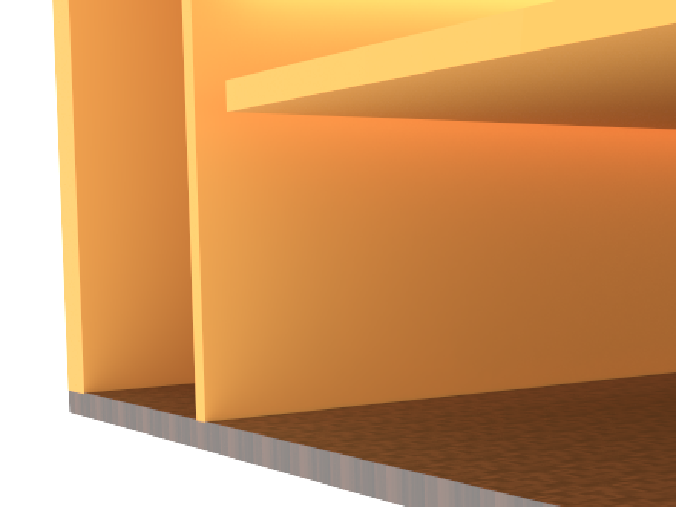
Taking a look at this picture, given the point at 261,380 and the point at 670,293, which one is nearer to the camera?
the point at 261,380

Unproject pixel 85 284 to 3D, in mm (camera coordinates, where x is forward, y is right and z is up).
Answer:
(9611, -1718, -216)

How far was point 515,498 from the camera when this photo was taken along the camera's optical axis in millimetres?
5259

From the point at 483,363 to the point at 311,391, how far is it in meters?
1.26

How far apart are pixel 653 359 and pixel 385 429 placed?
9.91ft

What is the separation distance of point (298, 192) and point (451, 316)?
1329mm

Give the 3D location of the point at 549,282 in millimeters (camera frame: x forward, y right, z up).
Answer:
(9052, 1417, -193)

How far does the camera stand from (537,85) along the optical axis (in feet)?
20.5

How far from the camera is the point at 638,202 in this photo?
31.0ft

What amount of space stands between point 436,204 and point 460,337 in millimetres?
872

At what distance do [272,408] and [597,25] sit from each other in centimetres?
392

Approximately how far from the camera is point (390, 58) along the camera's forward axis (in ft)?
19.6

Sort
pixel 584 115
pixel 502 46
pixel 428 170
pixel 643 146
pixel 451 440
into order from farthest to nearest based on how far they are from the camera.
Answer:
1. pixel 643 146
2. pixel 428 170
3. pixel 584 115
4. pixel 451 440
5. pixel 502 46

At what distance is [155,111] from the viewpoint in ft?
32.4

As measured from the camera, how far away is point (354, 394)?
8314mm

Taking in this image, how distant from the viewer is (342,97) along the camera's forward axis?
6734 mm

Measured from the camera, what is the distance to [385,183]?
843cm

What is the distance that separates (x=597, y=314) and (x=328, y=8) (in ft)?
9.22

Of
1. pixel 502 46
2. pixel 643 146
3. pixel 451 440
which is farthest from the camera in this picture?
pixel 643 146

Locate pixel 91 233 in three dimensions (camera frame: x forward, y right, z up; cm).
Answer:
(964, -168, 13)

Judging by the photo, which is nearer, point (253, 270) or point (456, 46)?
point (456, 46)

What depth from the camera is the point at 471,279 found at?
28.7 ft
